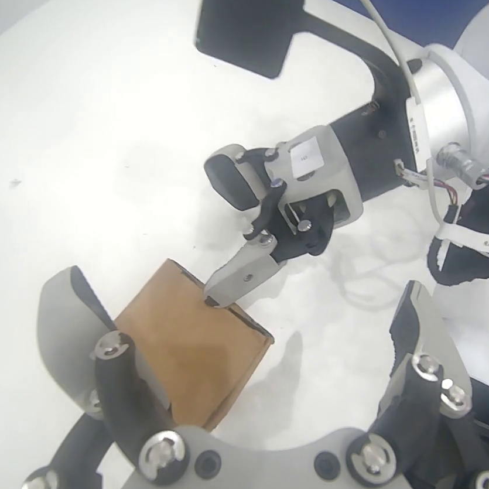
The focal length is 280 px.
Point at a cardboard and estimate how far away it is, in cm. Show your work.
Position in the image: (203, 354)
Opposite edges: (132, 301), (240, 392)
Apparent size = sqrt((240 - 132)^2 + (392 - 301)^2) = 141 px
True size: about 8.5 cm
Distance from the camera = focal length * true size / apparent size = 280 * 8.5 / 141 = 16.9 cm
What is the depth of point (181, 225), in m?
0.270
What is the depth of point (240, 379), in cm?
16.3
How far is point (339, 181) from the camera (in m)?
0.157
